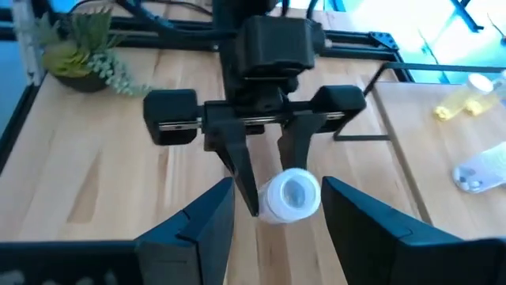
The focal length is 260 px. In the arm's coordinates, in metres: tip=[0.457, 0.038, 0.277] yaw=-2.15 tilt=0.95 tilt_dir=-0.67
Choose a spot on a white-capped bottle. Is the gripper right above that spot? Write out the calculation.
White-capped bottle: at (290, 193)
Spot straight below the gripper: (239, 271)
Error right in the picture ≈ 0.017 m
Error up in the picture ≈ 0.018 m
Picture right, in the arm's axes = (cos(yaw), sin(yaw)) = (cos(-2.15), sin(-2.15)) = (-0.547, -0.837)
Picture up, in the arm's axes = (-sin(yaw), cos(yaw)) = (0.837, -0.547)
Move = error right · picture right + error up · picture up = 0.017 · (-0.547, -0.837) + 0.018 · (0.837, -0.547) = (0.006, -0.024) m
Target = tip + move = (0.457, 0.038) + (0.006, -0.024) = (0.463, 0.014) m
Length of the move = √(0.006² + (-0.024)²) = 0.025 m
Lined up (within 0.02 m)? 0.025 ≥ 0.02, so no
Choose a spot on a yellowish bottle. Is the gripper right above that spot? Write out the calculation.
Yellowish bottle: at (478, 86)
Spot straight below the gripper: (239, 271)
Error right in the picture ≈ 0.250 m
Error up in the picture ≈ 0.164 m
Picture right, in the arm's axes = (cos(yaw), sin(yaw)) = (cos(-2.15), sin(-2.15)) = (-0.547, -0.837)
Picture up, in the arm's axes = (-sin(yaw), cos(yaw)) = (0.837, -0.547)
Move = error right · picture right + error up · picture up = 0.250 · (-0.547, -0.837) + 0.164 · (0.837, -0.547) = (0.001, -0.299) m
Target = tip + move = (0.457, 0.038) + (0.001, -0.299) = (0.458, -0.261) m
Length of the move = √(0.001² + (-0.299)²) = 0.299 m
Lined up (within 0.02 m)? 0.299 ≥ 0.02, so no
